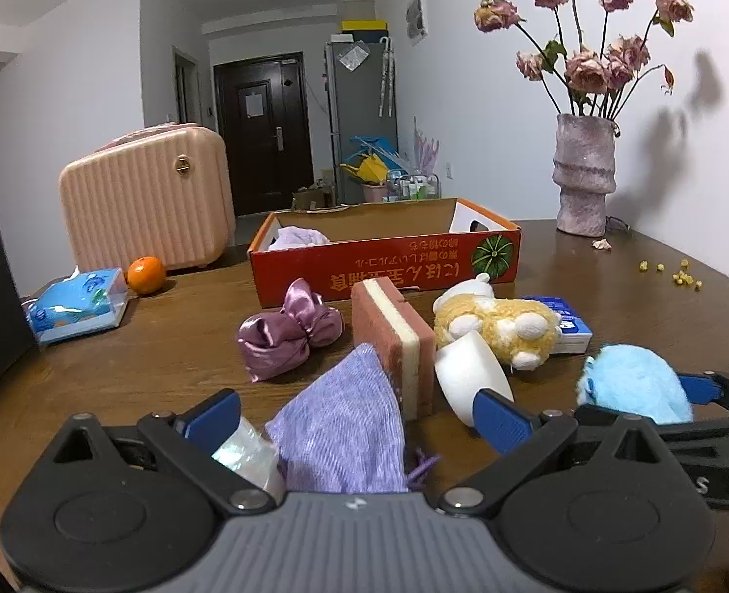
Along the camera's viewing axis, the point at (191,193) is 51.3 cm out.
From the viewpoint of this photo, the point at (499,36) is 109.1 cm away.
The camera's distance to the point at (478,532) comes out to 4.9 cm.
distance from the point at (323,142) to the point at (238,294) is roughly 454.3 cm
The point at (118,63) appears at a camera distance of 188.1 cm.
